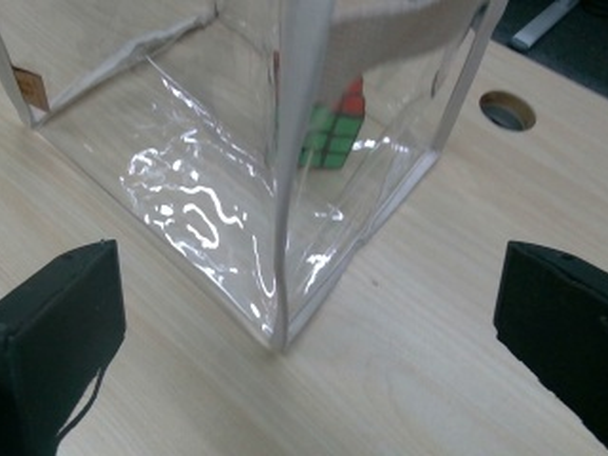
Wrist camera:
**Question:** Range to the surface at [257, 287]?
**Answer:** I'd estimate 25.4 cm.

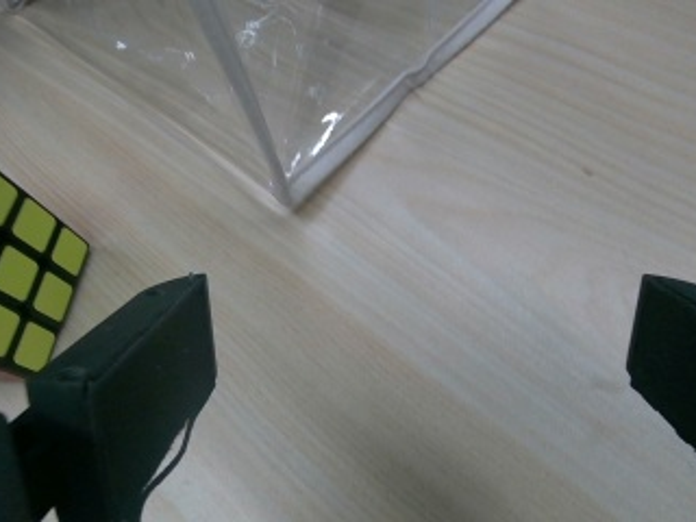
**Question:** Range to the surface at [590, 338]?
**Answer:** I'd estimate 15.7 cm.

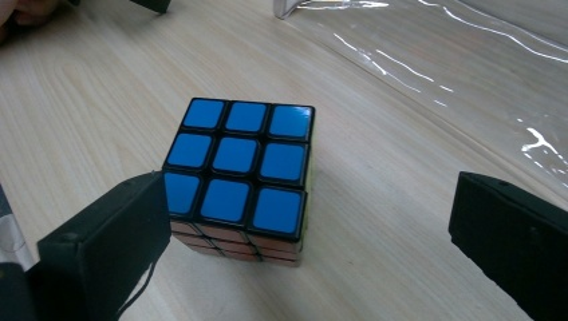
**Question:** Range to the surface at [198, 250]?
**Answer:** I'd estimate 14.6 cm.

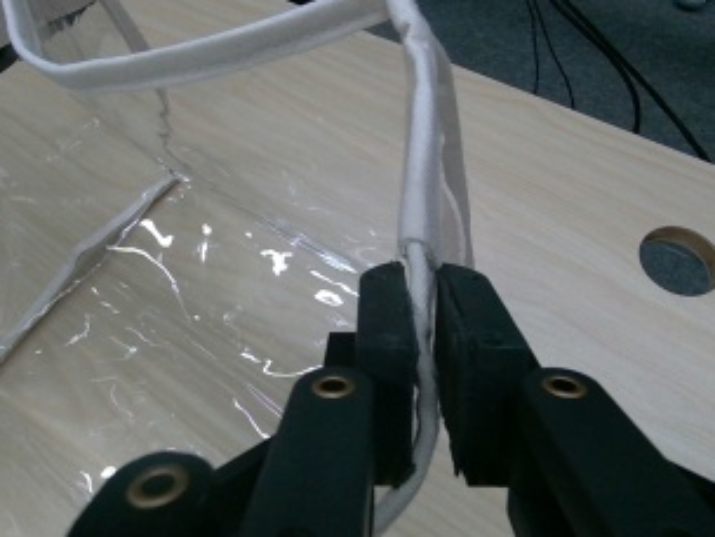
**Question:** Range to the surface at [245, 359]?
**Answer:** I'd estimate 31.1 cm.

